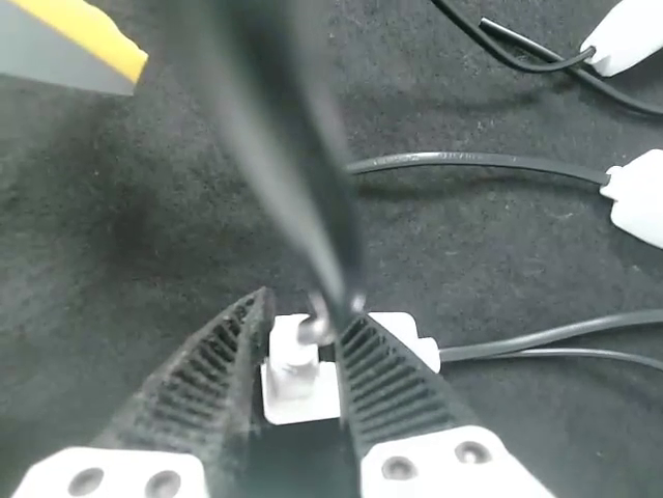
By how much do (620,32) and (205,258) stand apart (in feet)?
0.59

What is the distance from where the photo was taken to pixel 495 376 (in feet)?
0.52

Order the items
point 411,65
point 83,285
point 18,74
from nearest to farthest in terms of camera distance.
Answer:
point 18,74 → point 83,285 → point 411,65

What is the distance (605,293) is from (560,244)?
0.075 ft

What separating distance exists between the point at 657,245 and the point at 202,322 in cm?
16.7

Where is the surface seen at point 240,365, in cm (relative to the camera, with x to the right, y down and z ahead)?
(-1.8, 2.6, 10.0)

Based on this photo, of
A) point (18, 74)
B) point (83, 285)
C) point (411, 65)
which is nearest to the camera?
point (18, 74)

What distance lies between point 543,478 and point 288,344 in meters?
0.10

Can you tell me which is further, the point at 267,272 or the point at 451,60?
the point at 451,60

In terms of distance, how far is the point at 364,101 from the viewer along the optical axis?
186 mm

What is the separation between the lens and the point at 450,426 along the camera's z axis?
0.08m

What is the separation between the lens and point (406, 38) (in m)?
0.20

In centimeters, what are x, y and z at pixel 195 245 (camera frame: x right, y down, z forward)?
(-4.5, 0.1, 16.3)

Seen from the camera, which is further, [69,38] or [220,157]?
[220,157]

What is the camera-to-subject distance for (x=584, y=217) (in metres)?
0.18

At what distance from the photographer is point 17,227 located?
160 mm

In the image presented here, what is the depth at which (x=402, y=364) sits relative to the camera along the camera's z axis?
10.0 cm

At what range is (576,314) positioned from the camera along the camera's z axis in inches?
6.62

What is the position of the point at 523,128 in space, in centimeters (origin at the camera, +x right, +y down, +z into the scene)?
(7.9, -4.5, 18.9)

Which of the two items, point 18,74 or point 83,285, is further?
point 83,285

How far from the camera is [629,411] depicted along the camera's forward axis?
160 millimetres

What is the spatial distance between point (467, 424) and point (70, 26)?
0.405 feet

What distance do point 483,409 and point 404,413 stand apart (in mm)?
81
